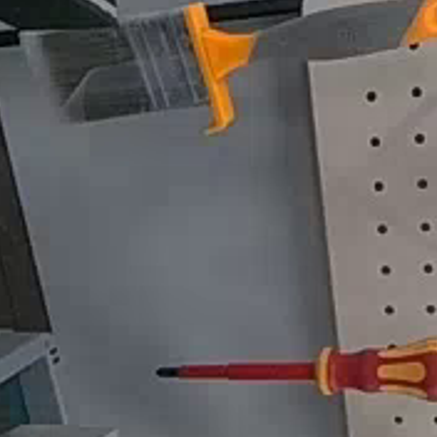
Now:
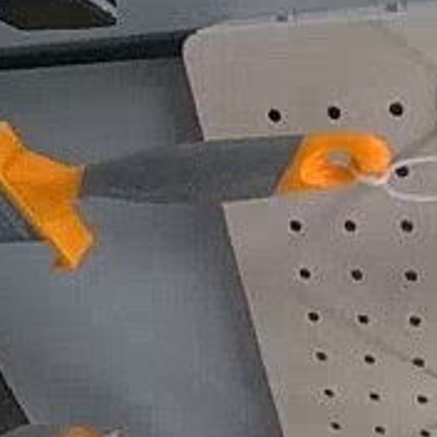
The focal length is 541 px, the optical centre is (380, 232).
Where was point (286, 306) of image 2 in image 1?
[359, 220]
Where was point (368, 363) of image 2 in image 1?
[427, 273]
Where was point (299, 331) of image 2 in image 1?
[368, 245]
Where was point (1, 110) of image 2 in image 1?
hidden
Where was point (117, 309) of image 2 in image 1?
[191, 258]
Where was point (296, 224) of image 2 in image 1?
[376, 140]
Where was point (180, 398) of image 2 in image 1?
[234, 355]
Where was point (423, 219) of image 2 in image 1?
out of view
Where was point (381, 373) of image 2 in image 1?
out of view
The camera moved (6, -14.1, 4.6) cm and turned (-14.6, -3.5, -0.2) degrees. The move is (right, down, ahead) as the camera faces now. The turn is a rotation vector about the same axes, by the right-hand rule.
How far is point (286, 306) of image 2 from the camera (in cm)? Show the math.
In image 1: (359, 220)
Lens distortion: small
Corrected for the turn = (359, 220) rotated by (14.6, 3.5, 0.2) degrees = (392, 78)
Shift in y = 78 − 306 = -228 px
Pixels from centre = 78 − 232 = -154 px
Depth = (focal length × move down − pixels from centre × move ahead) / shift = (541 × (-14.1) − (-154) × 4.6) / (-228) = (-7628.1 − (-708.4)) / (-228) = -6919.7 / (-228) = 30.3 cm
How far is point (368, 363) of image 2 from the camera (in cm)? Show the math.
In image 1: (427, 273)
Lens distortion: small
Corrected for the turn = (427, 273) rotated by (14.6, 3.5, 0.2) degrees = (462, 134)
Shift in y = 134 − 363 = -229 px
Pixels from centre = 134 − 232 = -98 px
Depth = (focal length × move down − pixels from centre × move ahead) / shift = (541 × (-14.1) − (-98) × 4.6) / (-229) = (-7628.1 − (-450.8)) / (-229) = -7177.3 / (-229) = 31.3 cm
